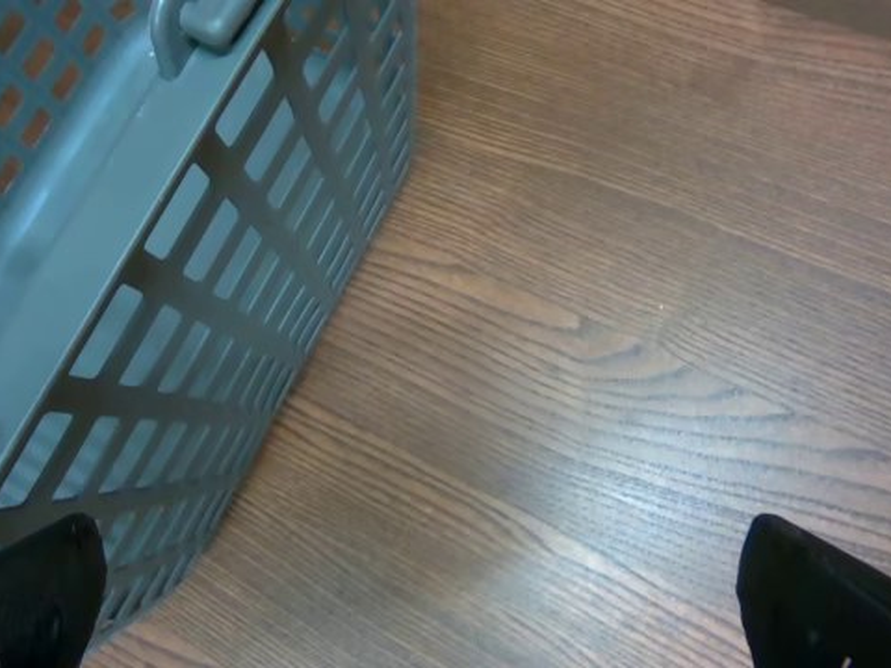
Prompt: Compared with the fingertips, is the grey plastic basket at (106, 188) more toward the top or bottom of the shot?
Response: top

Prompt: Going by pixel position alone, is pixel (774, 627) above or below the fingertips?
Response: below

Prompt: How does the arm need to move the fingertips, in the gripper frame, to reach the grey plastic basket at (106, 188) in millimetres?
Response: 66 millimetres to the left, 44 millimetres up and 60 millimetres forward

